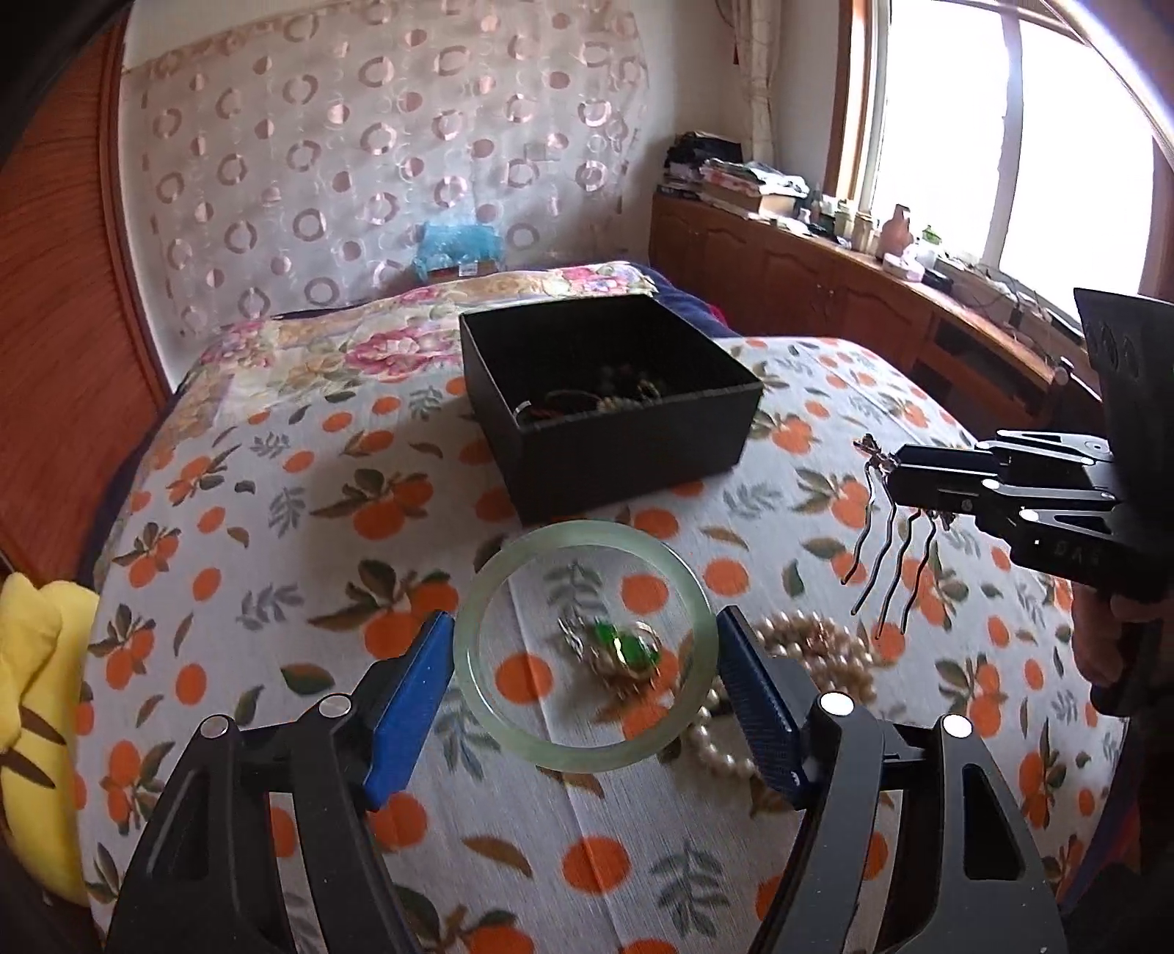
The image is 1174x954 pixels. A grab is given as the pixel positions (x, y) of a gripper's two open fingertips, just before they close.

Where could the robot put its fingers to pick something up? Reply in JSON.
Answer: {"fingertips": [[582, 699], [649, 623]]}

